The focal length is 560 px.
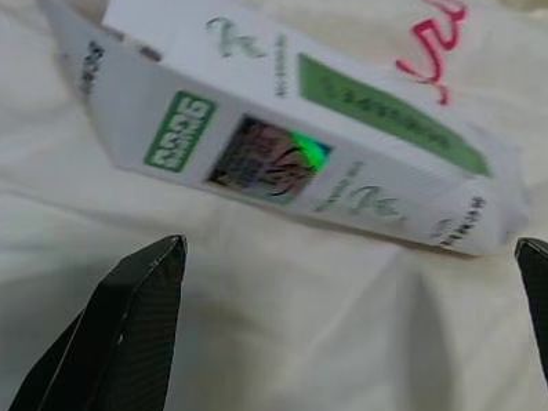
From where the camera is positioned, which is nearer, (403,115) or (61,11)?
(61,11)

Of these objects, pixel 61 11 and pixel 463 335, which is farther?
pixel 463 335

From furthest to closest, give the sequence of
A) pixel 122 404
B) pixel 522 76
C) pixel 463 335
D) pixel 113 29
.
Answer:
pixel 522 76
pixel 463 335
pixel 113 29
pixel 122 404

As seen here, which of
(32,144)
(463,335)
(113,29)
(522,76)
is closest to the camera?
(113,29)

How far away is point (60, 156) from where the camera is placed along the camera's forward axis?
14.4 centimetres

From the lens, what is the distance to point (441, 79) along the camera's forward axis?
0.716 ft

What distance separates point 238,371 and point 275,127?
0.206 feet

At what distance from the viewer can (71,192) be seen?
0.142 m

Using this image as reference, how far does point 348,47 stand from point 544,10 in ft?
0.489

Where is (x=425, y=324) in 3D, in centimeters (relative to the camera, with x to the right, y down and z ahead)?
(4.6, 3.6, 16.9)

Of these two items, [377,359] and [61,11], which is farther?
[377,359]

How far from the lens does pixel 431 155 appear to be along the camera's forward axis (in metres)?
0.160

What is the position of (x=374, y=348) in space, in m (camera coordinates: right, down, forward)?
(0.029, 0.041, 0.161)

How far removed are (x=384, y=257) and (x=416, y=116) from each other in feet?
0.143

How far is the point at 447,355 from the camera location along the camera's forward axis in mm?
169

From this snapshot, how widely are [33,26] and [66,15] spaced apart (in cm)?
3.9

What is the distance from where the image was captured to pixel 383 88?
16.1 cm

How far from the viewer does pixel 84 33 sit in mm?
123

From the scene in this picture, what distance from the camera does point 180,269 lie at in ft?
0.371

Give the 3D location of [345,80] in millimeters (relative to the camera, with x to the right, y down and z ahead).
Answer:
(20, -35, 154)

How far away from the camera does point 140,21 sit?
0.122m

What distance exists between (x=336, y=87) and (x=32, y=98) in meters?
0.079

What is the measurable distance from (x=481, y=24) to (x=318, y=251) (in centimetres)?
14.9
